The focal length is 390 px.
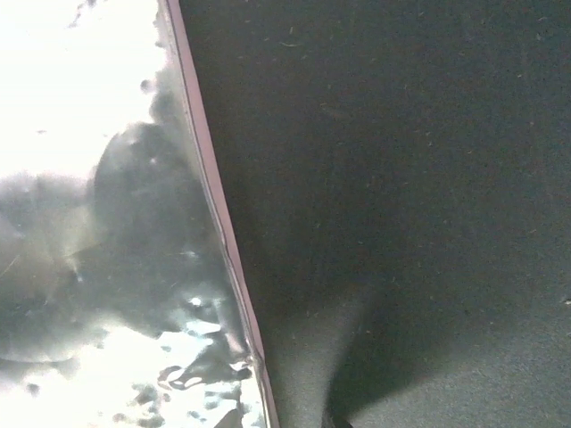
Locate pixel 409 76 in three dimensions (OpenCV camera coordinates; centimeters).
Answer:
(3.0, -3.4, 9.6)

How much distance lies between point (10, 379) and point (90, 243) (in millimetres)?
60

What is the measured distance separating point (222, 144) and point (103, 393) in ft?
0.29

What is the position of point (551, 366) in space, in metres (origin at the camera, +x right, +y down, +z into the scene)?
(0.066, 0.038, 0.096)

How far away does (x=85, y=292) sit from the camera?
12.0cm

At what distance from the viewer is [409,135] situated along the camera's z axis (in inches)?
3.82

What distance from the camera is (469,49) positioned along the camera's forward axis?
0.09 metres

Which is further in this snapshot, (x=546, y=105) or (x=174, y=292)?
(x=174, y=292)

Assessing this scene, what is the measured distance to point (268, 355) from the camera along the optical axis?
0.11 meters

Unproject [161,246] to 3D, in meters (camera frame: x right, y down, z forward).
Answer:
(-0.037, 0.010, 0.113)

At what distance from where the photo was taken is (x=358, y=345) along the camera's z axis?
0.10 meters

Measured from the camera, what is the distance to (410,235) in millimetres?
100

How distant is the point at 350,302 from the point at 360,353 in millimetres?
14

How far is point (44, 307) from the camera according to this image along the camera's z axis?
12.4 centimetres

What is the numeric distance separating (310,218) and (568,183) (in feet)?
0.20

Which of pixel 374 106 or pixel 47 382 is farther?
pixel 47 382

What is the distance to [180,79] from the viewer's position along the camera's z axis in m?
0.11

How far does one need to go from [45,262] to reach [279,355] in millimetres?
80

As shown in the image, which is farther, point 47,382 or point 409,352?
point 47,382

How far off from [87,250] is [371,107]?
0.09 metres

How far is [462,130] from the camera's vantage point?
9.5 centimetres
